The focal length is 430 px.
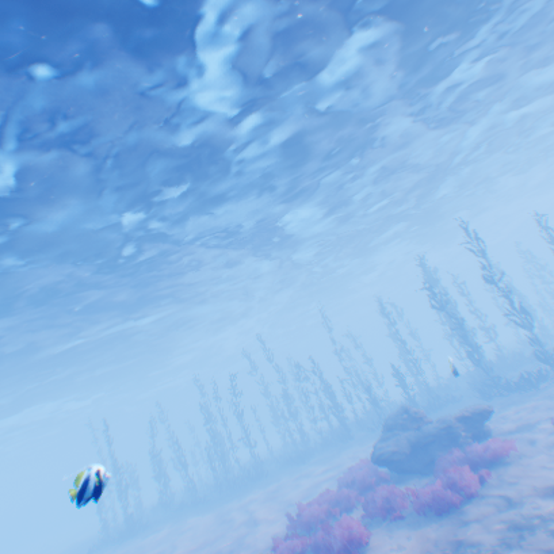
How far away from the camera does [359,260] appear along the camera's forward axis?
45.4 metres

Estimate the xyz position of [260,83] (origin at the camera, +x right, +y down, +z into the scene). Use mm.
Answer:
(-549, -6429, 13534)

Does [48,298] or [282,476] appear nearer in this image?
[48,298]

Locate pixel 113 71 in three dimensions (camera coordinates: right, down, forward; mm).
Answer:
(-4361, -5484, 10493)

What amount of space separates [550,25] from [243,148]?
1411cm

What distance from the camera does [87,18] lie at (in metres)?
8.82

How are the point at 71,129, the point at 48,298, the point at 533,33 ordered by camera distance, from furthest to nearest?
the point at 48,298
the point at 533,33
the point at 71,129

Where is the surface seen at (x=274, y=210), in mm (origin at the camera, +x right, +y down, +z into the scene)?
(-227, -3829, 23932)

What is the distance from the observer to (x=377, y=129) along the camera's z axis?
20.2 m

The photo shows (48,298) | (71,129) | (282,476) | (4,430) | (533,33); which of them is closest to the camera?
(71,129)

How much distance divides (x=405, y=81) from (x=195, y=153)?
9146 mm

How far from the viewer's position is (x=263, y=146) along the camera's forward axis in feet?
56.6

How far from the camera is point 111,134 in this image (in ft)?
41.7

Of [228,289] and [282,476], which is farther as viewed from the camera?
[228,289]

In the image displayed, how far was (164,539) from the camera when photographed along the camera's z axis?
23.9m

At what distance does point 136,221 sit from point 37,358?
59.0ft

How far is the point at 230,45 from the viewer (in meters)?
11.5

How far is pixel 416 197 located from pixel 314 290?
63.9ft

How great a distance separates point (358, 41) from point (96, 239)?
43.1 feet

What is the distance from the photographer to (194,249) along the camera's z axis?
24.2 meters

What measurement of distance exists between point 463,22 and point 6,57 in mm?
15160

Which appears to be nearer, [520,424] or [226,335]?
[520,424]

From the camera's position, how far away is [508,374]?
2797 cm
